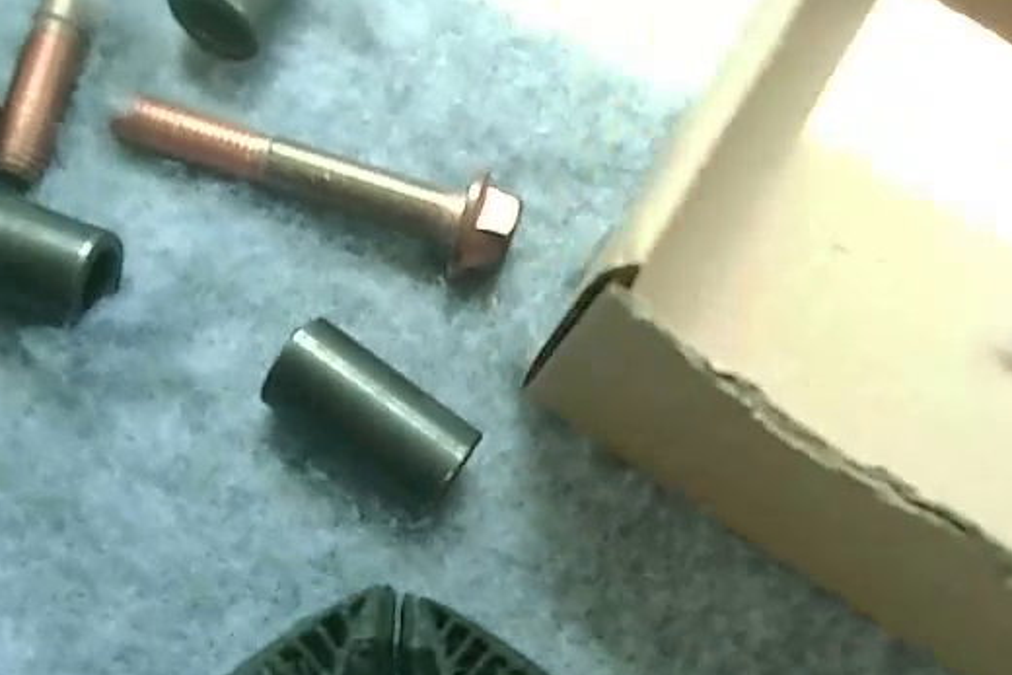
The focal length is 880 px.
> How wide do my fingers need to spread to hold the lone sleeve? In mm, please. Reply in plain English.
The real width of the lone sleeve is roughly 16 mm.
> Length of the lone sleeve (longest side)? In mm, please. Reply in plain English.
The actual length of the lone sleeve is close to 35 mm.
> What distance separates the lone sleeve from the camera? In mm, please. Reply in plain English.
The camera is separated from the lone sleeve by 139 mm.
